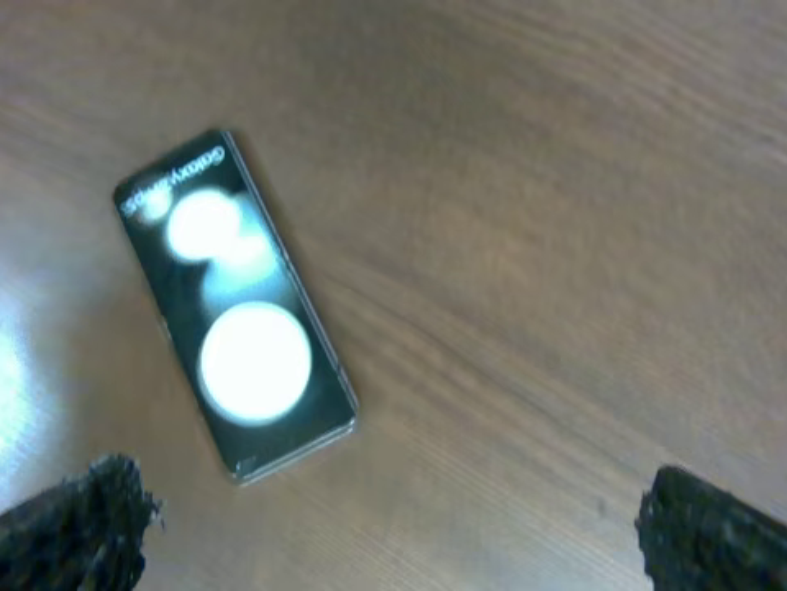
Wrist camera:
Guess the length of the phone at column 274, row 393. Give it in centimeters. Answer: 16.6 centimeters
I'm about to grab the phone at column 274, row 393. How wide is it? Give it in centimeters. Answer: 7.2 centimeters
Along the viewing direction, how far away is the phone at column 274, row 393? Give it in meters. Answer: 0.254 meters
